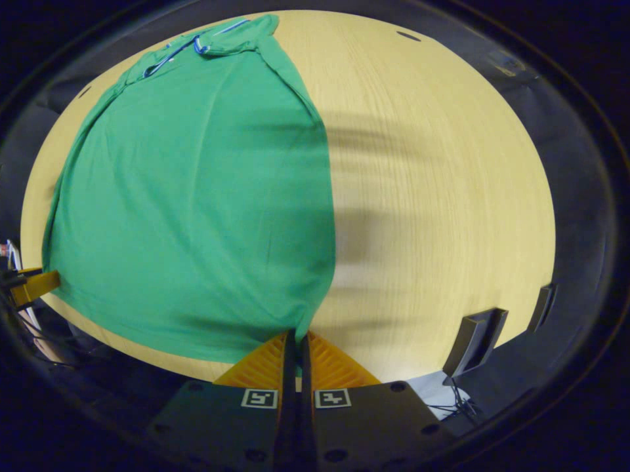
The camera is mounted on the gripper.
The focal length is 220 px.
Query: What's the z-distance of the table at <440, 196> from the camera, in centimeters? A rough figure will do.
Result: Around 14 centimetres.
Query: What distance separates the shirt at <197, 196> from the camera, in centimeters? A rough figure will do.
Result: Around 12 centimetres.
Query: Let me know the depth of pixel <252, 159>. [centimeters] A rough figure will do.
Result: Around 13 centimetres.
